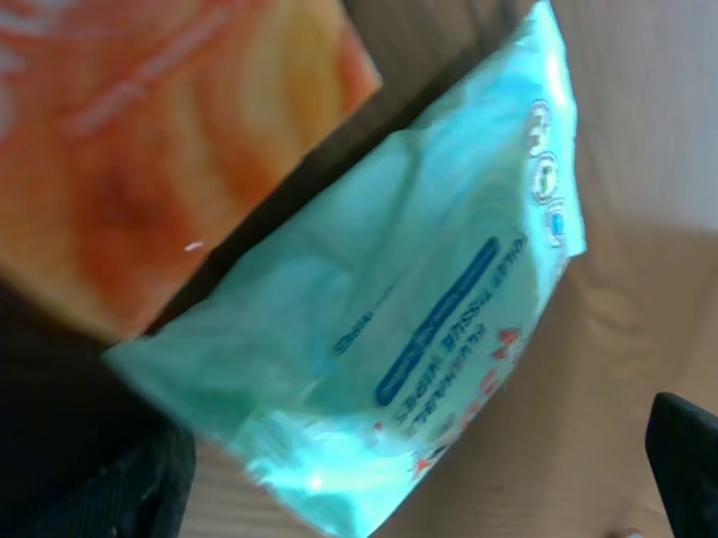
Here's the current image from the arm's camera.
the orange packet at (x=124, y=135) lateral offset relative to the gripper:
left by 1.2 inches
hand-cam up/down offset from the tool axis to the orange packet at (x=124, y=135):
up by 2.5 inches
